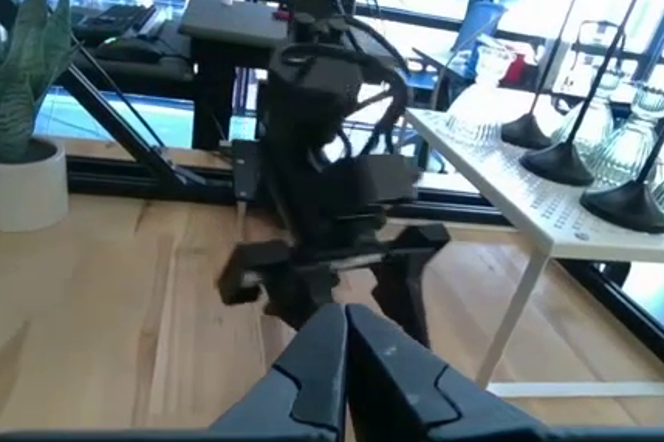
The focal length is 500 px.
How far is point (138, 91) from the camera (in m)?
0.944
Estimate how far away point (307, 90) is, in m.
0.322
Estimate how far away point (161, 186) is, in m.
0.624
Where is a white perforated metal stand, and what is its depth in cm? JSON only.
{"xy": [567, 234], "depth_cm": 35.4}
